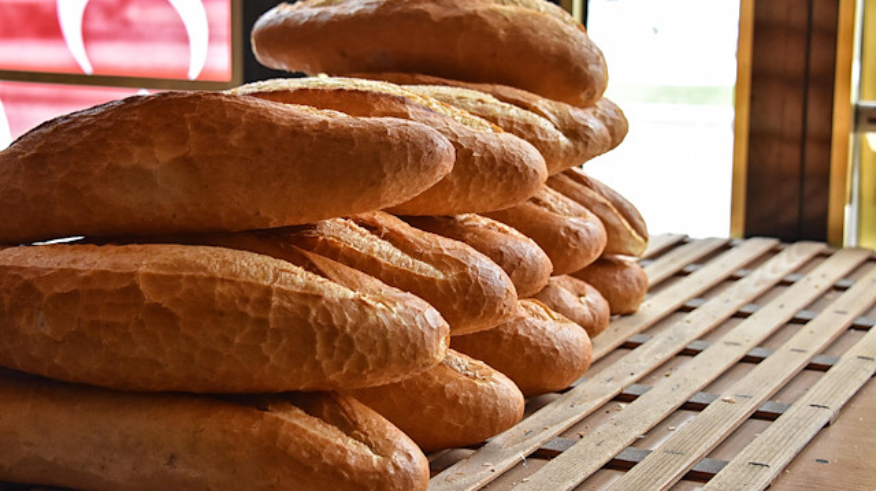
How far apart are the baguette at (404,264) and the wooden plank at (679,294) in real space, point to point in cm?
74 centimetres
Now determine: the wooden plank at (679,294) or the baguette at (404,264), which is farther from the camera?
the wooden plank
hey which is further back, the crusty bread loaf at (468,134) or the spot at pixel (794,6)
the spot at pixel (794,6)
distance from camera to the spot at pixel (401,248) in cm?
141 centimetres
Please give distance of the crusty bread loaf at (468,134) from the spot at pixel (401,248). (Unit: cm)
14 centimetres
